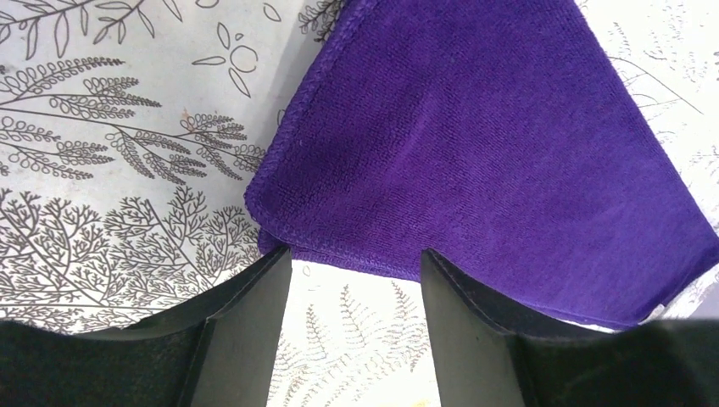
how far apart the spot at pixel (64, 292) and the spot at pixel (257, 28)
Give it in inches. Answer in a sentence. From the spot at pixel (64, 292) to the spot at pixel (257, 28) it is 4.2 inches.
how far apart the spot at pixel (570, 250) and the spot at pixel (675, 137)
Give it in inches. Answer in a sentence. From the spot at pixel (570, 250) to the spot at pixel (675, 137) it is 4.9 inches.
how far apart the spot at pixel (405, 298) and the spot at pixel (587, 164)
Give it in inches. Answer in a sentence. From the spot at pixel (405, 298) to the spot at pixel (587, 164) it is 5.6 inches.
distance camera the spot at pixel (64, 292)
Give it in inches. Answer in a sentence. The spot at pixel (64, 292) lies at roughly 4.7 inches from the camera.
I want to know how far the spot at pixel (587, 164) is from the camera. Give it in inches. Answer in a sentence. Relative to the camera, the spot at pixel (587, 164) sits at a depth of 9.0 inches.
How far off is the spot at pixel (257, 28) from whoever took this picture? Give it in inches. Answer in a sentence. The camera sees the spot at pixel (257, 28) at a depth of 4.3 inches.
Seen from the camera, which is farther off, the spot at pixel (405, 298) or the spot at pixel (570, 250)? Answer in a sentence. Of the spot at pixel (405, 298) and the spot at pixel (570, 250), the one sitting further away is the spot at pixel (570, 250).
